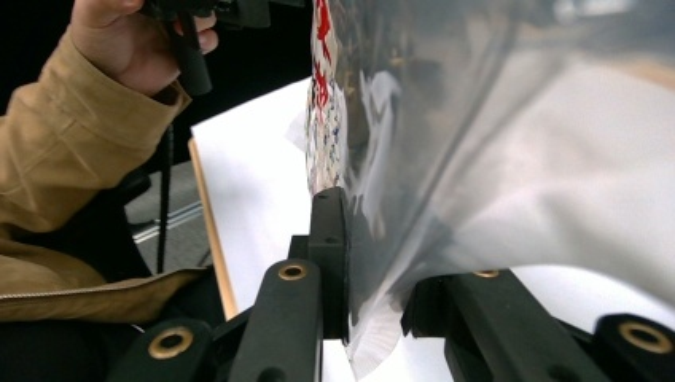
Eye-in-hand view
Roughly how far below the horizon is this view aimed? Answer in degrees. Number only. 45
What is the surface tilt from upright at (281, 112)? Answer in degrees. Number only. 90
